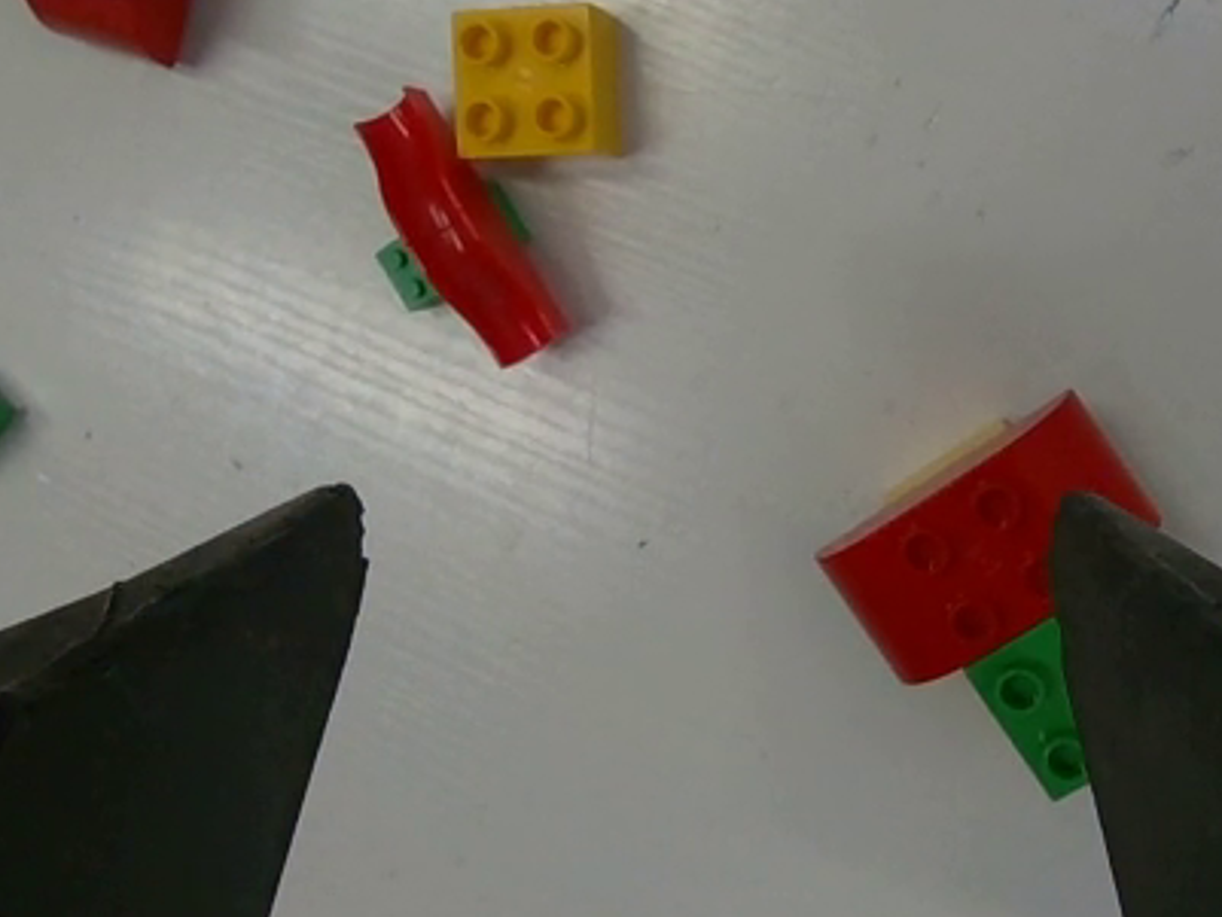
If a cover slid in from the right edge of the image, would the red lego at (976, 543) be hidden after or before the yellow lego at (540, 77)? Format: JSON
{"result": "before"}
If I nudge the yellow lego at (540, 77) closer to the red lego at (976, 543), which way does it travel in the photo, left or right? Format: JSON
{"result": "right"}
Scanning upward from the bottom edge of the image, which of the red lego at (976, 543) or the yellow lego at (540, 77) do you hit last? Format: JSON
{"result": "the yellow lego"}
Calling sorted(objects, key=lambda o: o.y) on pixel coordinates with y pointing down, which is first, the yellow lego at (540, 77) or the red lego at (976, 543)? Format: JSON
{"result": "the yellow lego"}
